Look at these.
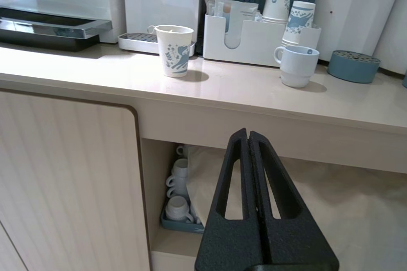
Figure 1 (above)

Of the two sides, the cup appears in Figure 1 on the right.
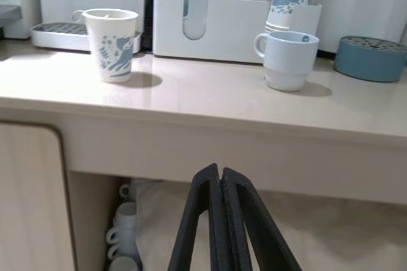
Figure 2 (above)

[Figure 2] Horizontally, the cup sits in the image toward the right.
